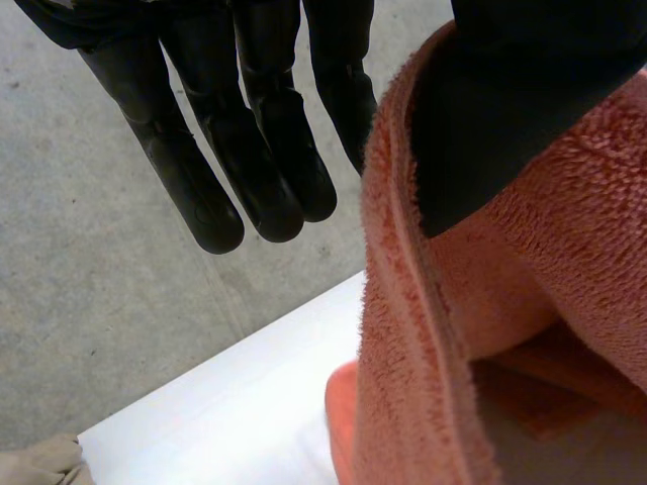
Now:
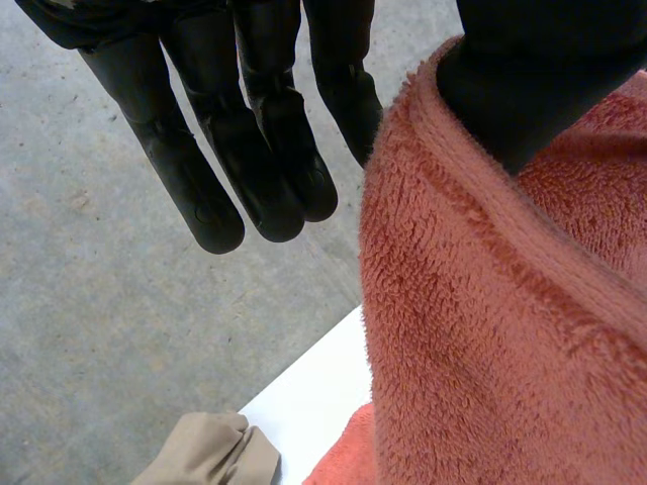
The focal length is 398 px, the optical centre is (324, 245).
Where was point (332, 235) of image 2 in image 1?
[232, 264]
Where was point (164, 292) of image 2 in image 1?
[27, 289]
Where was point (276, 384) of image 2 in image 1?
[133, 408]
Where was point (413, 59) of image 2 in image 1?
hidden
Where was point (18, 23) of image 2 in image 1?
out of view
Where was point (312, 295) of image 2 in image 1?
[197, 321]
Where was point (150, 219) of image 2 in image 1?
[31, 206]
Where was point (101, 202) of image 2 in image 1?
out of view
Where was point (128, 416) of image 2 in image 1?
out of view
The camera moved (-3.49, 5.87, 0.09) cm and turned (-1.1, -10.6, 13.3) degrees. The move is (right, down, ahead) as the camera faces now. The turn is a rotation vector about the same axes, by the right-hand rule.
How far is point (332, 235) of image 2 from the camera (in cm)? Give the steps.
In image 1: (232, 264)
Lens distortion: small
With the camera's turn undone = (232, 264) rotated by (1.1, 10.6, -13.3) degrees = (312, 268)
Parallax in y = 268 - 235 = 33 px
Pixels from centre = 268 - 245 = 23 px
Depth = (focal length × move down - pixels from centre × move ahead) / parallax = (398 × 5.87 - 23 × 0.09) / 33 = (2336.26 - 2.07) / 33 = 2334.19 / 33 = 70.7 cm
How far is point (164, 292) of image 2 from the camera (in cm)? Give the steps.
In image 1: (27, 289)
Lens distortion: small
With the camera's turn undone = (27, 289) rotated by (1.1, 10.6, -13.3) degrees = (144, 329)
Parallax in y = 329 - 292 = 37 px
Pixels from centre = 329 - 245 = 84 px
Depth = (focal length × move down - pixels from centre × move ahead) / parallax = (398 × 5.87 - 84 × 0.09) / 37 = (2336.26 - 7.56) / 37 = 2328.7 / 37 = 62.9 cm
